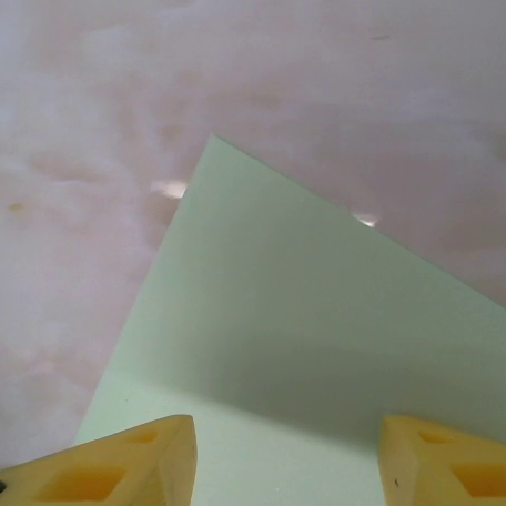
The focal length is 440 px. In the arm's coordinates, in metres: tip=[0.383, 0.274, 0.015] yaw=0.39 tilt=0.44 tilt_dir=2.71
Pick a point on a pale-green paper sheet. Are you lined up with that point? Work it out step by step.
Pale-green paper sheet: at (282, 316)
Where the gripper would land: (296, 424)
Error right in the picture: about -0.003 m
Error up in the picture: about 0.025 m
Picture right, in the arm's axes = (cos(yaw), sin(yaw)) = (cos(0.39), sin(0.39)) = (0.925, 0.380)
Picture up, in the arm's axes = (-sin(yaw), cos(yaw)) = (-0.380, 0.925)
Move = error right * picture right + error up * picture up = -0.003 * (0.925, 0.380) + 0.025 * (-0.380, 0.925) = (-0.012, 0.022) m
Target = tip + move = (0.383, 0.274) + (-0.012, 0.022) = (0.371, 0.296) m
Length of the move = sqrt((-0.012)^2 + 0.022^2) = 0.025 m
Lined up (within 0.02 m)? 0.025 >= 0.02, so no
